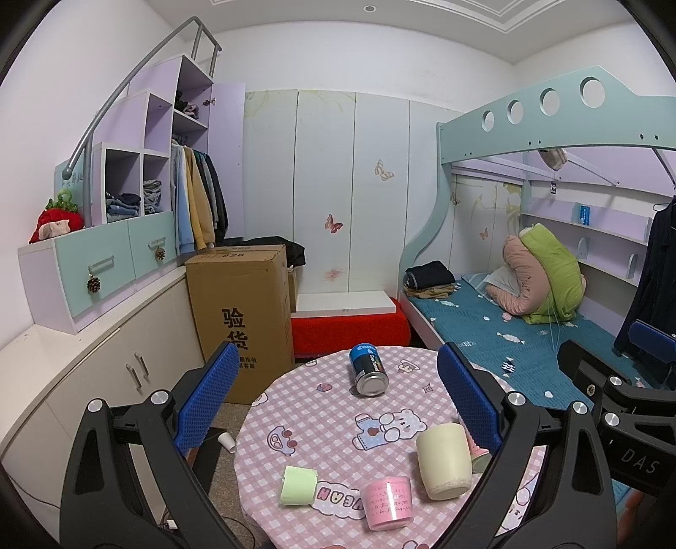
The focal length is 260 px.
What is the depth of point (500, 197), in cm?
177.6
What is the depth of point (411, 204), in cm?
175.7
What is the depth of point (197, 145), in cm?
140.8
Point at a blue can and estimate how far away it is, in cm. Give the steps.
Location: (369, 370)
Edge pixels: (353, 373), (383, 366)
Size in the image = √((383 - 353)² + (373 - 366)²) = 31 px
True size ≈ 5.9 cm
Distance from the camera = focal length × true size / size in the image = 260 × 5.9 / 31 = 49.5 cm
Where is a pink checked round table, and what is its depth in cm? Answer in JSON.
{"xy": [321, 406], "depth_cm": 45.2}
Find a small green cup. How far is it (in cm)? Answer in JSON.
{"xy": [299, 486], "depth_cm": 23.8}
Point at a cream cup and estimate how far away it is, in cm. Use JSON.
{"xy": [444, 460], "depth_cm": 25.5}
